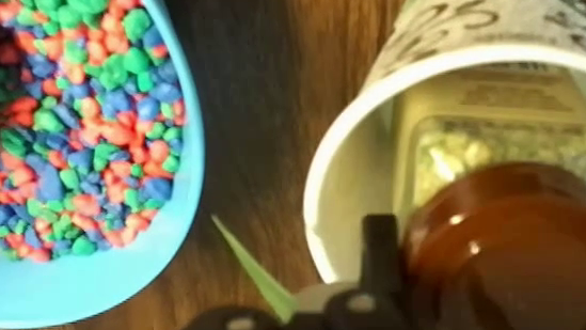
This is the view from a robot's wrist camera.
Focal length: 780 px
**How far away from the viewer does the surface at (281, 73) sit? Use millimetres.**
288

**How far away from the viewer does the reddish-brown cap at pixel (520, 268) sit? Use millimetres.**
134

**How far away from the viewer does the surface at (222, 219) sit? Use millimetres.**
330

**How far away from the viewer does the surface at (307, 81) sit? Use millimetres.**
288

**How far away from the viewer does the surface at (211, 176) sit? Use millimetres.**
318

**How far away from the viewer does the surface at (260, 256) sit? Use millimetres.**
337

